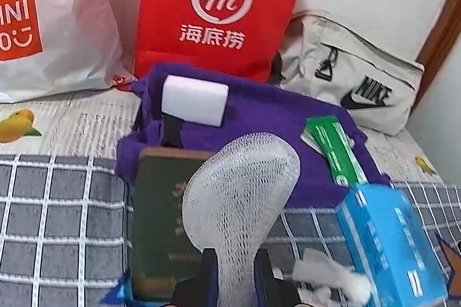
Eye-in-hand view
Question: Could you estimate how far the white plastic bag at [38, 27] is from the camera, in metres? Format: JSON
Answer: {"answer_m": 0.231}

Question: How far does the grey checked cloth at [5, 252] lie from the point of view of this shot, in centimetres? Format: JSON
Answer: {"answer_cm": 19.2}

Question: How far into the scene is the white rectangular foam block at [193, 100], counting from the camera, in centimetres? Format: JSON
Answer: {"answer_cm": 34.6}

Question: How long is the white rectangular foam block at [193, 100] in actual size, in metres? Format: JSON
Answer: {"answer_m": 0.082}

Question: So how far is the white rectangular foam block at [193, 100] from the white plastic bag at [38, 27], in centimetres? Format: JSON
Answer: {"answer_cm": 21.9}

